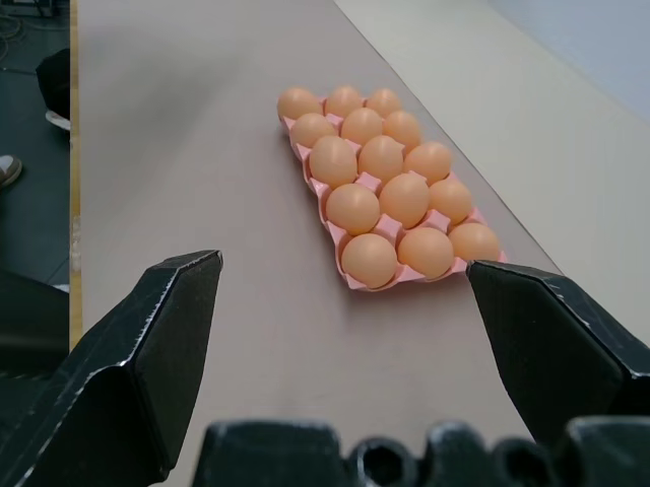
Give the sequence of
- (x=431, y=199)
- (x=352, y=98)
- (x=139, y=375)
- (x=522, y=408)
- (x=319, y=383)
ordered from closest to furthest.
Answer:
(x=139, y=375) → (x=522, y=408) → (x=319, y=383) → (x=431, y=199) → (x=352, y=98)

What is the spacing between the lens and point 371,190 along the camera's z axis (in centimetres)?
32.4

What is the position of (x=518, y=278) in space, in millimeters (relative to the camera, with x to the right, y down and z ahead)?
(40, 7, 80)

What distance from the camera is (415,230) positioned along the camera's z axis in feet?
0.99

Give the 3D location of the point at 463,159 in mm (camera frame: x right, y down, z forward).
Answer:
(157, -91, 438)

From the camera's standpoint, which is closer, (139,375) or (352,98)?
(139,375)

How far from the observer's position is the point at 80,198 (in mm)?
305

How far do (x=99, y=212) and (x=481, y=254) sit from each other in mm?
289

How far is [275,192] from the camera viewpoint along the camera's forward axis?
35.3cm

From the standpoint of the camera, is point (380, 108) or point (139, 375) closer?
point (139, 375)

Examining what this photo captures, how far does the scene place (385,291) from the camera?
30.0cm

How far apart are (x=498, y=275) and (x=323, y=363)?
17.8 cm

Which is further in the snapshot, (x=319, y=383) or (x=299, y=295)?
(x=299, y=295)

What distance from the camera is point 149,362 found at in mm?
60

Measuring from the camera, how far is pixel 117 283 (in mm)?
266

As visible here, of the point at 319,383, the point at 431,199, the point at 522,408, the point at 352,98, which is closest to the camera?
the point at 522,408

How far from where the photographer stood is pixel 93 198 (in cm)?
30.9

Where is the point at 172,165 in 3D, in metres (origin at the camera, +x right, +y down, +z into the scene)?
(-0.129, -0.067, 0.348)

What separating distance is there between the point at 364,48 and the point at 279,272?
0.43 m

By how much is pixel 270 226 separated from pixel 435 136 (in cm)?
24.6

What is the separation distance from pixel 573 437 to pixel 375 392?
0.20 meters

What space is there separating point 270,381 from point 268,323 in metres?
0.04

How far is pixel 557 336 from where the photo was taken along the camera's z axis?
69 mm
